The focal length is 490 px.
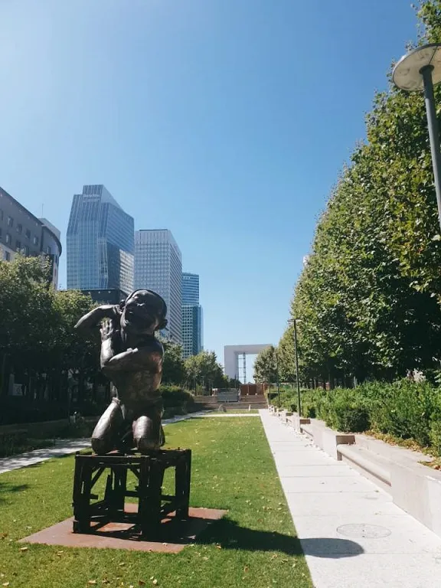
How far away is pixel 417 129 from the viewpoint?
1062 cm

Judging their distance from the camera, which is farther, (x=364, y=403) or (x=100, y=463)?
(x=364, y=403)

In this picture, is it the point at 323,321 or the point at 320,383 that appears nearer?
the point at 323,321

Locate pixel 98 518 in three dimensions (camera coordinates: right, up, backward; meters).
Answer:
(-1.64, -3.02, -6.60)

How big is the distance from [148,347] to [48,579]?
2925mm

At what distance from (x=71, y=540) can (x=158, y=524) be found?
1.06m

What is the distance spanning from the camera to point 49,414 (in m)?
29.8

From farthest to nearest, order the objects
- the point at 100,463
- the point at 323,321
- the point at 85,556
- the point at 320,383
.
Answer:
the point at 320,383, the point at 323,321, the point at 100,463, the point at 85,556

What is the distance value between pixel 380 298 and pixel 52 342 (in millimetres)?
18845

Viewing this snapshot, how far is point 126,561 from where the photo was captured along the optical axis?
206 inches

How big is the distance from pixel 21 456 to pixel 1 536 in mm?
11136

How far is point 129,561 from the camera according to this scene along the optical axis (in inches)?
206

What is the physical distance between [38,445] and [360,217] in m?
14.8

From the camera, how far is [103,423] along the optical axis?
266 inches

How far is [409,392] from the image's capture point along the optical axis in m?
11.0

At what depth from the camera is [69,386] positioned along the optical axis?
42.2 m

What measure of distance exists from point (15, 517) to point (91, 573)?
3076 millimetres

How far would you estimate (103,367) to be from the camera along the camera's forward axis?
6.82 m

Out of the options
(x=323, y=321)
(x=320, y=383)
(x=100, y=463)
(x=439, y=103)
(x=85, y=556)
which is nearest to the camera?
(x=85, y=556)

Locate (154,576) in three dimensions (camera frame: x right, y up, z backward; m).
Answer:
(-0.64, -2.75, -4.78)

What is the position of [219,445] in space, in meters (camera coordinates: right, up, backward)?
(-0.04, -5.30, -17.12)

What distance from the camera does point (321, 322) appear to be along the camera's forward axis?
2098 centimetres

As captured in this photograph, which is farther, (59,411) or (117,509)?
(59,411)
